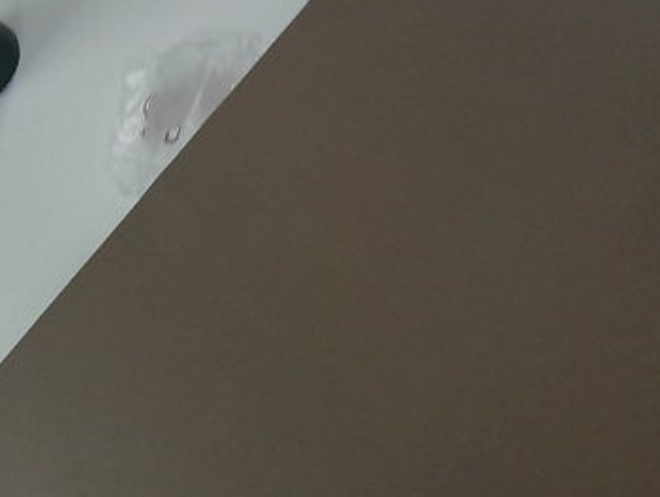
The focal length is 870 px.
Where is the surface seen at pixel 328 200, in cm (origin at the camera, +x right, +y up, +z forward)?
(-0.1, 1.9, 34.5)

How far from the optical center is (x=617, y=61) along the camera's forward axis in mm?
310

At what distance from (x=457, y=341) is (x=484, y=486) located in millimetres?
49

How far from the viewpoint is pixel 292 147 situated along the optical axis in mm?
359

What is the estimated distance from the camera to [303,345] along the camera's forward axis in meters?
0.331

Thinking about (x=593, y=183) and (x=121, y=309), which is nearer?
(x=593, y=183)

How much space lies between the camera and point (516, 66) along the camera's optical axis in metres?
0.326

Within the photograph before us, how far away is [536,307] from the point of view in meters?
0.299

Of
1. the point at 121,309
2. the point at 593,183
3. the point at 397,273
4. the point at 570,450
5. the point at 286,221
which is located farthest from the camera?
the point at 121,309

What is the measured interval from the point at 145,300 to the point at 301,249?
0.249 feet

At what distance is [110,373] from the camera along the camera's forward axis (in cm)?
36.7

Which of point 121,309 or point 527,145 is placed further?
point 121,309

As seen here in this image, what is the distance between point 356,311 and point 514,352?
2.35 inches

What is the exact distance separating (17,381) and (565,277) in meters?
0.244

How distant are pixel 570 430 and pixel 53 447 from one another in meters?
0.215

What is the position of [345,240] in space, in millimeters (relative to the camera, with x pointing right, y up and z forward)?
(6, 3, 338)

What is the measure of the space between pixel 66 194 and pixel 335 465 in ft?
1.075

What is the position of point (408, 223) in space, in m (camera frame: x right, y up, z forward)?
(0.029, 0.009, 0.328)

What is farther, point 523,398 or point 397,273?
point 397,273

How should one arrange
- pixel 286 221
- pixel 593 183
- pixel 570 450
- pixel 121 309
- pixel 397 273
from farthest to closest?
pixel 121 309 → pixel 286 221 → pixel 397 273 → pixel 593 183 → pixel 570 450

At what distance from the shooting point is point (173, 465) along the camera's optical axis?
1.115 feet

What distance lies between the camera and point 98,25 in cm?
60.1

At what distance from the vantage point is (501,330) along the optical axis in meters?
0.301
